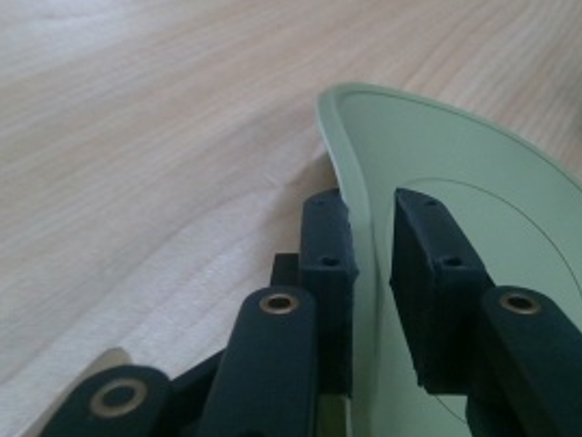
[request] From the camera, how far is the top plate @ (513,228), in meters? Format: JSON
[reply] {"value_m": 0.17}
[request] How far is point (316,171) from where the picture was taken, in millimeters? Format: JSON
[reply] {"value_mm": 173}
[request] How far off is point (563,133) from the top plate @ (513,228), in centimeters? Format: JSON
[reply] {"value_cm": 9}
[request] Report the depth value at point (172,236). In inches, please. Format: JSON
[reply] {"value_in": 6}
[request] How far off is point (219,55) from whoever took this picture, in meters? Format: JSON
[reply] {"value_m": 0.19}
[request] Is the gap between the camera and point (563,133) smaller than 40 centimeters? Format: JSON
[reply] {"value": true}
